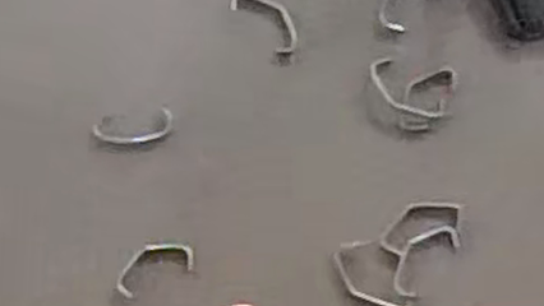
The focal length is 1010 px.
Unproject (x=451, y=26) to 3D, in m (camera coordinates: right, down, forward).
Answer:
(0.084, -0.059, 0.476)

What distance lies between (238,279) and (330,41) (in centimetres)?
11.9

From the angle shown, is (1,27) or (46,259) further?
(1,27)

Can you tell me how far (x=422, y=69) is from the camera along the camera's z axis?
0.47 metres

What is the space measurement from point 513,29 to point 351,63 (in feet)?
0.26

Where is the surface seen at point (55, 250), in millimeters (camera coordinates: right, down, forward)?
(-101, 45, 467)

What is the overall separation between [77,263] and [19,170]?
0.06 m

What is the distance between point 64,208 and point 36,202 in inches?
0.56

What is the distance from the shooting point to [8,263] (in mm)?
466

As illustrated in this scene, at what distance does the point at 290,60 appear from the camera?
0.47 metres

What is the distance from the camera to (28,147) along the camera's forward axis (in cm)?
48.4

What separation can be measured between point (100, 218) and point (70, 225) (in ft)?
0.05

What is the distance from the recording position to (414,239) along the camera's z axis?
0.45 m

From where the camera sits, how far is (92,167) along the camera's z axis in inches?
18.81

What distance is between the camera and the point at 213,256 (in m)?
0.46

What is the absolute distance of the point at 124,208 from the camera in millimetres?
470

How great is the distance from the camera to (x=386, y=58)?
47.3 centimetres

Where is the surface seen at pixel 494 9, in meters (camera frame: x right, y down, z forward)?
(0.105, -0.067, 0.477)
